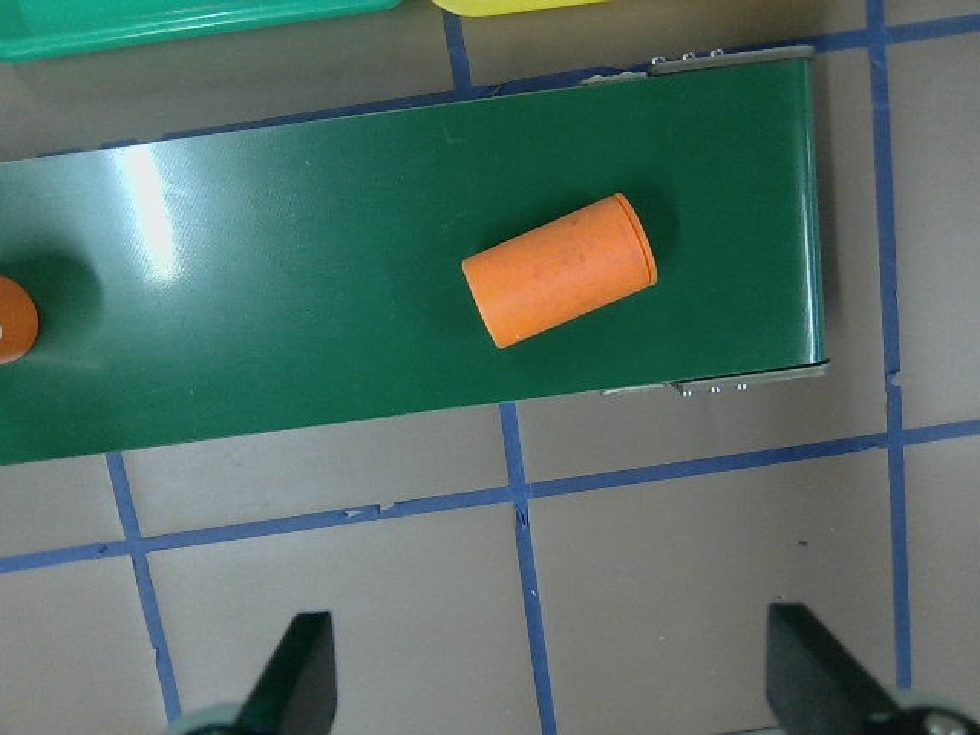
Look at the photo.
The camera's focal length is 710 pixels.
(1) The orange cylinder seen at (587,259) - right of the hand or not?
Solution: yes
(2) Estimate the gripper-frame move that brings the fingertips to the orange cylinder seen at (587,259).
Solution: right by 0.031 m, up by 0.088 m, forward by 0.178 m
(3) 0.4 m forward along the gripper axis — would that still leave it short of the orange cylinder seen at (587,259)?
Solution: no
